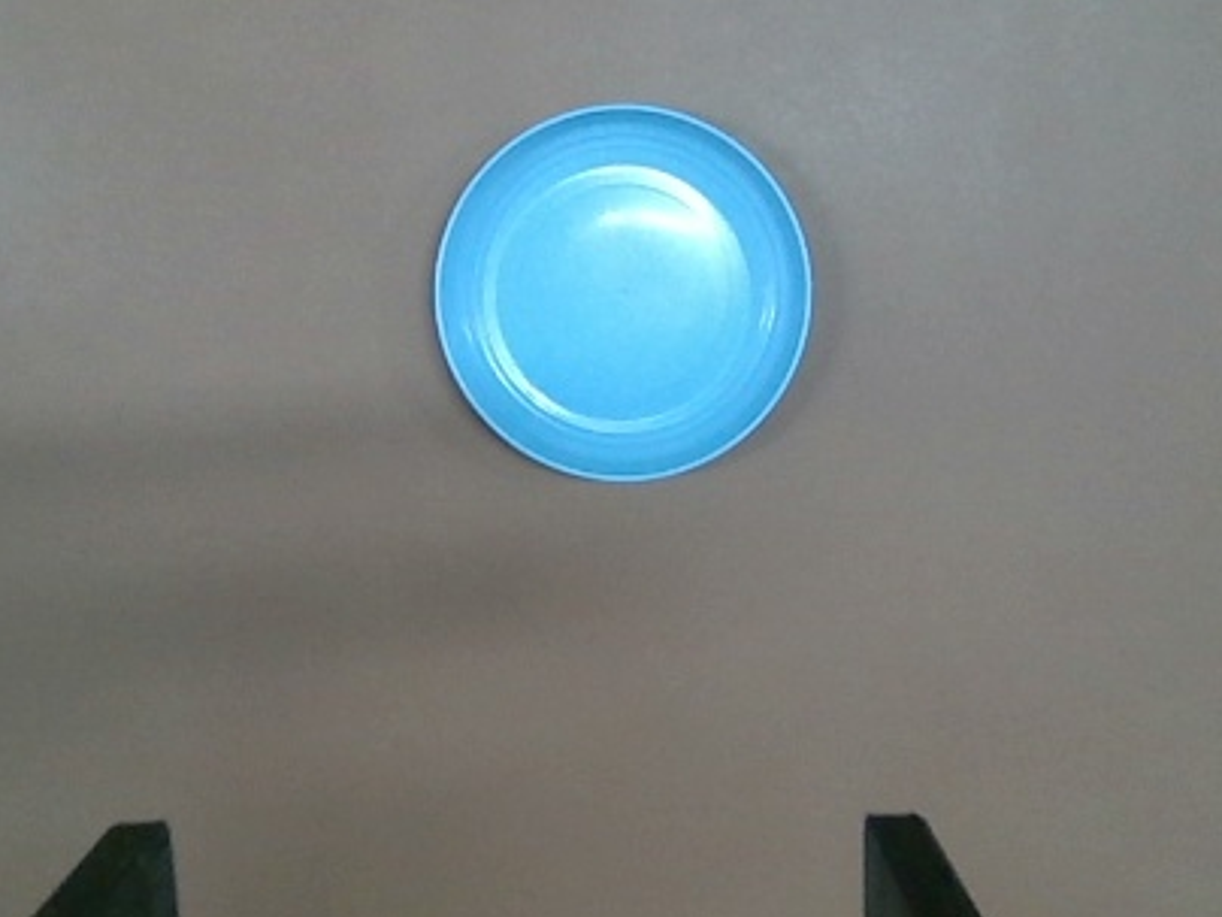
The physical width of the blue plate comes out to 196 mm.
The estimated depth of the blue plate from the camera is 628 mm.
